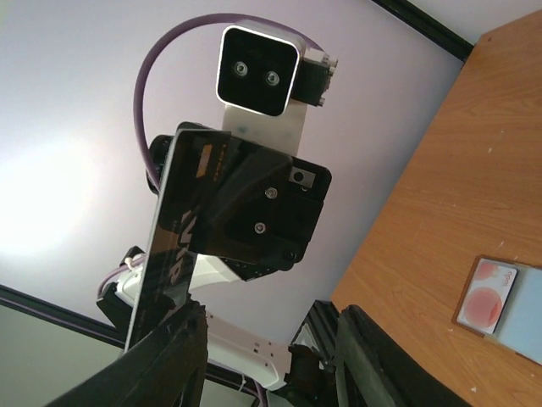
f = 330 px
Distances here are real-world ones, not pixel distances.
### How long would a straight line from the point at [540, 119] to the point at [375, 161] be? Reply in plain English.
A string stretched from the point at [540, 119] to the point at [375, 161] would measure 38.2 cm.

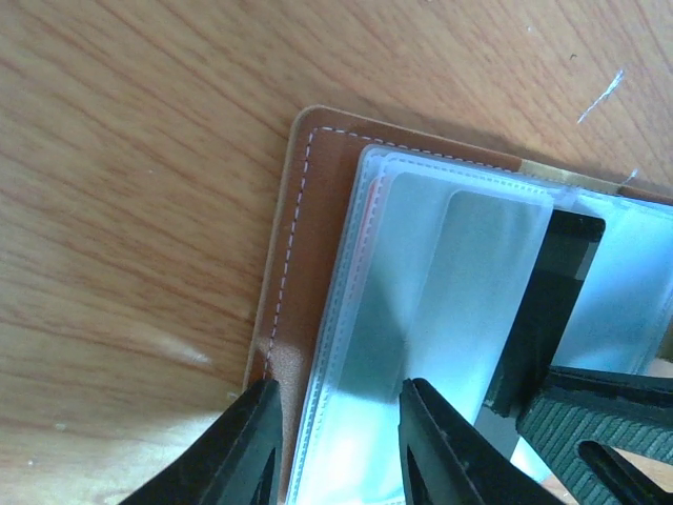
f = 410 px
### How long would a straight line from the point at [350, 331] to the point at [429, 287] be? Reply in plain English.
A string stretched from the point at [350, 331] to the point at [429, 287] would measure 2.1 cm.

